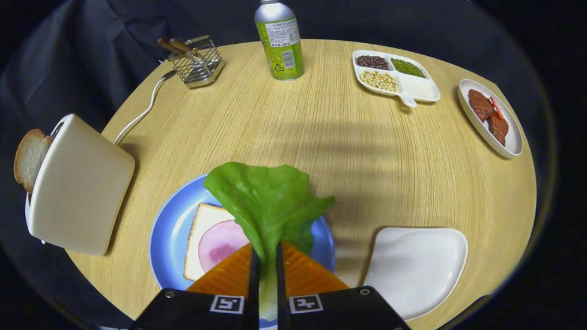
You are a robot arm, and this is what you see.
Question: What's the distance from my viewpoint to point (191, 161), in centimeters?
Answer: 27.0 cm, roughly.

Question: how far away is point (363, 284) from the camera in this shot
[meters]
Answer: It's roughly 0.162 m from the lens.

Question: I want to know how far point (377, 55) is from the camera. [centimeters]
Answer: That's 33.6 cm.

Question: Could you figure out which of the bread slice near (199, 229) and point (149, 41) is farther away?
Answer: It's point (149, 41).

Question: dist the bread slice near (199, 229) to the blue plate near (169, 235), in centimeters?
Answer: The distance is about 5.1 cm.

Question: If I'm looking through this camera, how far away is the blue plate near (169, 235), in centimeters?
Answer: It's 18.9 cm away.

